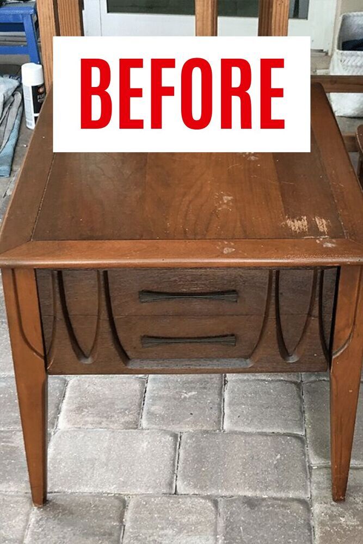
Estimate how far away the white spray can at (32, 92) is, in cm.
235.4
